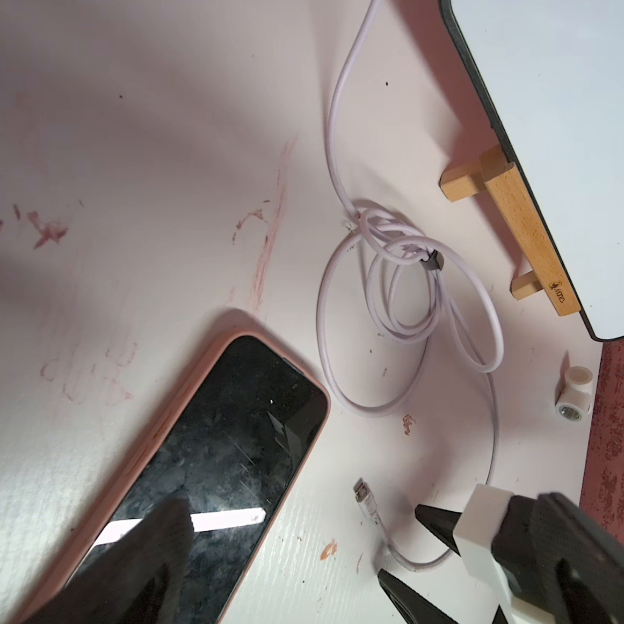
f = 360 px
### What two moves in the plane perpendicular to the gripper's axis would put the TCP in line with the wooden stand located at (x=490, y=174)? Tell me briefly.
Move the gripper 83 millimeters right and 54 millimeters up.

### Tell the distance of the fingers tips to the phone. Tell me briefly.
I'd put it at 90 millimeters.

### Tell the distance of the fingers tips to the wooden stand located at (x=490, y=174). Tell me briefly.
I'd put it at 210 millimeters.

